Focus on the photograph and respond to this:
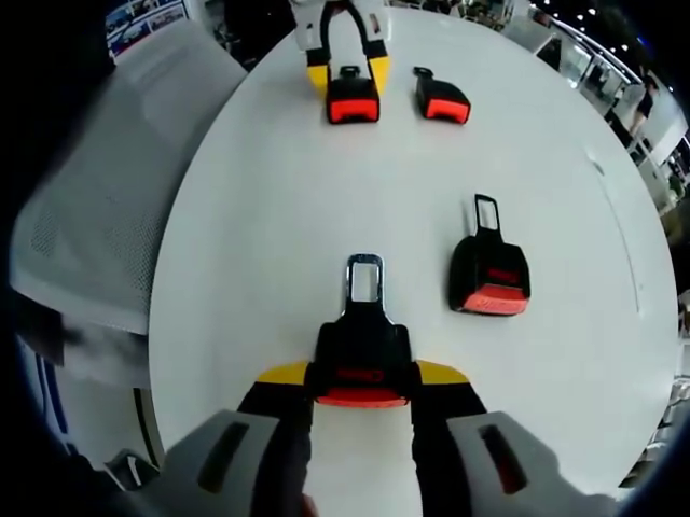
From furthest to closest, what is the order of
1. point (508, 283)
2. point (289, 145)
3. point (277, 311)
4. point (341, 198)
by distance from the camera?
point (289, 145)
point (341, 198)
point (277, 311)
point (508, 283)

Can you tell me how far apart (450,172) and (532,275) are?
0.111 meters

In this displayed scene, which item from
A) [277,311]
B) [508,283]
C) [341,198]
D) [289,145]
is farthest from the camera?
[289,145]

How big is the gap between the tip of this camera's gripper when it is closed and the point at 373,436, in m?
0.050

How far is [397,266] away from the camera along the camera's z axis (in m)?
0.149

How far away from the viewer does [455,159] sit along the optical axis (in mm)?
178

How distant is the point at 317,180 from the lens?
173 mm

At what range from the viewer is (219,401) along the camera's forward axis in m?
0.122

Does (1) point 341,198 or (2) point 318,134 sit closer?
(1) point 341,198

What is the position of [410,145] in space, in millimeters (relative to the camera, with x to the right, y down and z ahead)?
(53, -107, 183)

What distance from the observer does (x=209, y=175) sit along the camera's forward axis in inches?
7.27

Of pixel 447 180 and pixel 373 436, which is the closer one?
pixel 373 436

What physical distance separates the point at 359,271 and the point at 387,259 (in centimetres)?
2.1

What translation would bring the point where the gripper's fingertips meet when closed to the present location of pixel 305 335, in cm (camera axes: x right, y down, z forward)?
(-3.3, -1.7, 1.1)

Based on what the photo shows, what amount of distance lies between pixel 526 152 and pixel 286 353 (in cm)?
31.5

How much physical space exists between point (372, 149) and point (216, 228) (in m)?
0.150

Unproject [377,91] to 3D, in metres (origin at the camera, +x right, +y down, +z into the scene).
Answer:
(0.027, -0.183, 0.190)

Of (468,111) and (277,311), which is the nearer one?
(277,311)

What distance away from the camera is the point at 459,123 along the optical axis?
0.190 metres

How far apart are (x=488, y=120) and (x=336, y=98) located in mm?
188

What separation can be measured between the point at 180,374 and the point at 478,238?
240mm

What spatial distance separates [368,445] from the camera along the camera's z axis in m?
0.113

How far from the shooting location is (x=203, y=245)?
6.29 inches

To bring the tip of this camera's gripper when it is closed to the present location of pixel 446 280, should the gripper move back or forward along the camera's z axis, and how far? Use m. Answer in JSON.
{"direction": "forward", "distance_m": 0.019}

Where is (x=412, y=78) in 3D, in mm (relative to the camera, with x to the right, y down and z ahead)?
(84, -261, 233)

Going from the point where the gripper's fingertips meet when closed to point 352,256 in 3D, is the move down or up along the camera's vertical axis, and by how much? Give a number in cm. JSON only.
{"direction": "up", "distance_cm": 6.7}

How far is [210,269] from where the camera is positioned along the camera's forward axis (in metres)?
0.153
